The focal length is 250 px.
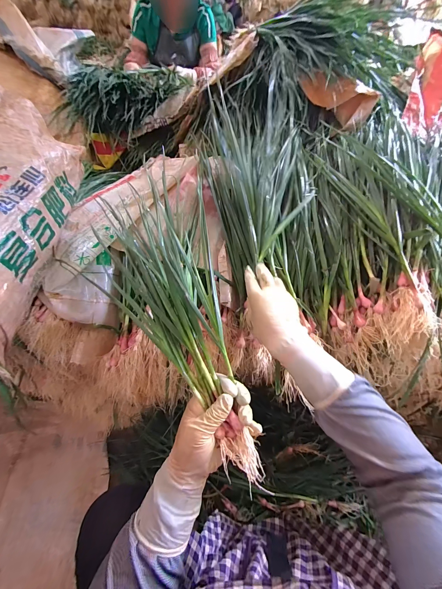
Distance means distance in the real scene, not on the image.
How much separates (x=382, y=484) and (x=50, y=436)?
880mm

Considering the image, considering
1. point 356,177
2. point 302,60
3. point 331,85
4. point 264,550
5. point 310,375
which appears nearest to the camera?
point 310,375

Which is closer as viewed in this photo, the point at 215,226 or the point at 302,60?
the point at 215,226

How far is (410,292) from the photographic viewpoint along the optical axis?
0.400 metres

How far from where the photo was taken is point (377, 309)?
414mm

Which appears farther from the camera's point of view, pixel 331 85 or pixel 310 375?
pixel 331 85

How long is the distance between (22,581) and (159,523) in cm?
67.8

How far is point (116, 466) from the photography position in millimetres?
676

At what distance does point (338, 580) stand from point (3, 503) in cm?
83.9

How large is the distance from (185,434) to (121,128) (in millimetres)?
947

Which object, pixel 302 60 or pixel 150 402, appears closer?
pixel 150 402

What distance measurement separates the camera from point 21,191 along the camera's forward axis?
1.422 feet

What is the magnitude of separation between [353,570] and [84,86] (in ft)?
4.581

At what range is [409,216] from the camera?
17.37 inches

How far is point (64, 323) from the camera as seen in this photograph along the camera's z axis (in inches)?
17.79

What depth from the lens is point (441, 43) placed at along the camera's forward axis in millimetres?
840

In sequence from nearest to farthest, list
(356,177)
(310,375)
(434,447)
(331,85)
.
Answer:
(310,375)
(356,177)
(331,85)
(434,447)

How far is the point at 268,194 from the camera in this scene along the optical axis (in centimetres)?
49.2

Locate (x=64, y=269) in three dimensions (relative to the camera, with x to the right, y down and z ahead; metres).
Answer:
(-0.300, -0.048, 0.470)

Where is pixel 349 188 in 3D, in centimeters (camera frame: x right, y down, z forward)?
(26.5, -21.8, 50.4)

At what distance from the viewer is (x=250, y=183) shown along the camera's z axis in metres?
0.518

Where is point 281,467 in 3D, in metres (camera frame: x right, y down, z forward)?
(0.147, 0.417, 0.592)

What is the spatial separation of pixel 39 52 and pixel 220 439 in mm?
1350
